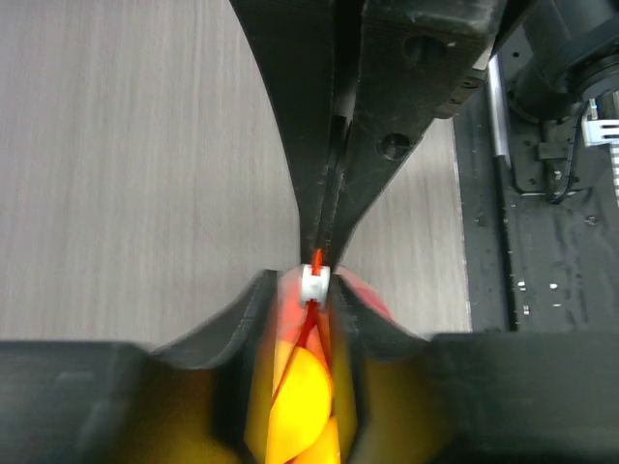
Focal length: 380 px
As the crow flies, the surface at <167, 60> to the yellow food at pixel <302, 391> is 427 mm.
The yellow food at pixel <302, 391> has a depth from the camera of 204 mm.
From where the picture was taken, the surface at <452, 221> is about 382 mm away.
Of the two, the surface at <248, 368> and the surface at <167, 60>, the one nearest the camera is the surface at <248, 368>.
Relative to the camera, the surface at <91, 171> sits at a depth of 442 mm.
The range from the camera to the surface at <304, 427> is 201 mm.
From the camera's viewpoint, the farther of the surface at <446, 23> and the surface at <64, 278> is the surface at <64, 278>.
